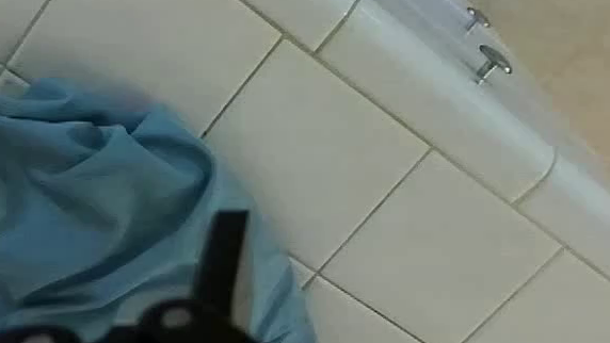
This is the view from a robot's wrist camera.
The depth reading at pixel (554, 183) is 0.469 m.
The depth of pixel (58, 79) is 0.439 m.
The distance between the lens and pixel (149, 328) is 0.114 m.
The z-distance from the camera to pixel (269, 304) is 0.452 m.
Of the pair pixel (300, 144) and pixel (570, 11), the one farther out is pixel (570, 11).
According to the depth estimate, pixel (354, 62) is 0.435 m from the camera.
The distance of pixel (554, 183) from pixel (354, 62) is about 0.144 m.
